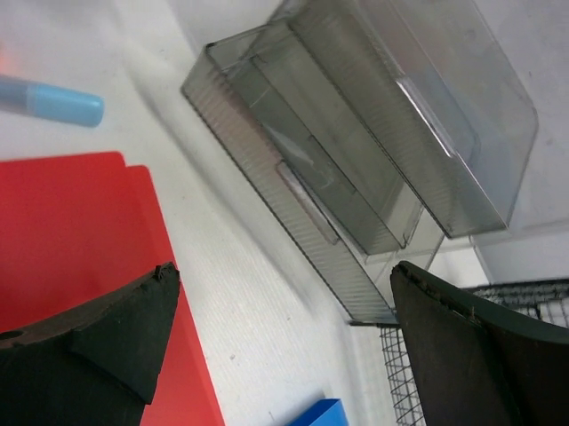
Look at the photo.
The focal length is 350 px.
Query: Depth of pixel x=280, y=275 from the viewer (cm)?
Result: Approx. 32.9 centimetres
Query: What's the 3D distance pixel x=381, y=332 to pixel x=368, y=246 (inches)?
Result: Approx. 3.8 inches
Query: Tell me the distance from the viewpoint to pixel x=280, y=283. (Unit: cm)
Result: Approx. 32.7 centimetres
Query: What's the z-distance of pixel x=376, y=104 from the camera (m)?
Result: Approx. 0.299 metres
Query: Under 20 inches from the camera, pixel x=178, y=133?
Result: Yes
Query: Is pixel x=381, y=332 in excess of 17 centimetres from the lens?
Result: Yes
